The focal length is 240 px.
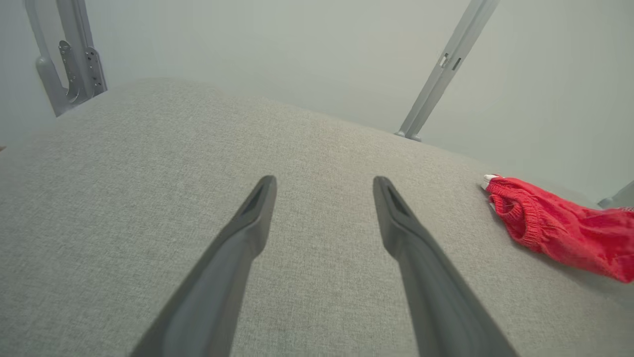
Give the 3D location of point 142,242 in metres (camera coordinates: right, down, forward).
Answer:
(-0.141, 0.060, 0.188)

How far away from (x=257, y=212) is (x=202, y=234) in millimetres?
153

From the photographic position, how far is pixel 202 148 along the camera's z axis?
0.286 meters

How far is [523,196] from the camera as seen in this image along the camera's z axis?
0.307 m

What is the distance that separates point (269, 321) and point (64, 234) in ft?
0.569

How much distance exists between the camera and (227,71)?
704 mm

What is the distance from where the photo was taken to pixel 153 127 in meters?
0.297

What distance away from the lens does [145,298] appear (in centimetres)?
16.3

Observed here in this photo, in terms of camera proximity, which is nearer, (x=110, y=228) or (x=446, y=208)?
(x=110, y=228)

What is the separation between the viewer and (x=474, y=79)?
0.696 metres

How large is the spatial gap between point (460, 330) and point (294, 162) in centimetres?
26.7

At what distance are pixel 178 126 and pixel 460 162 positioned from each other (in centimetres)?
48.0

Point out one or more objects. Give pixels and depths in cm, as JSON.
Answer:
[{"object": "grey metal bracket", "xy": [69, 59], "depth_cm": 64.1}]

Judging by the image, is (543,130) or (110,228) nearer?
(110,228)

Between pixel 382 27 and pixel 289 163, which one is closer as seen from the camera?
pixel 289 163

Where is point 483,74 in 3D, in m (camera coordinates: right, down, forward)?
(0.479, -0.273, 0.687)

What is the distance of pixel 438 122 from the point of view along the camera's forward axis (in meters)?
0.787

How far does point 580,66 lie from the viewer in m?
0.655
